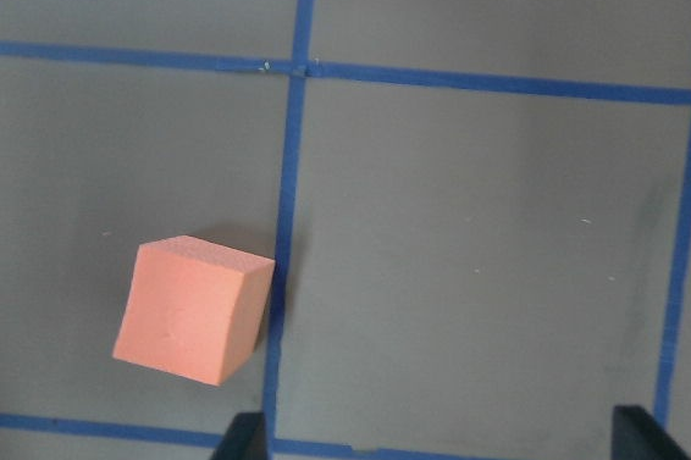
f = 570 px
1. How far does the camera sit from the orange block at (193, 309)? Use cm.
Approximately 29.3 cm
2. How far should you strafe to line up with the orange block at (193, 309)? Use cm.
Left by 11.6 cm
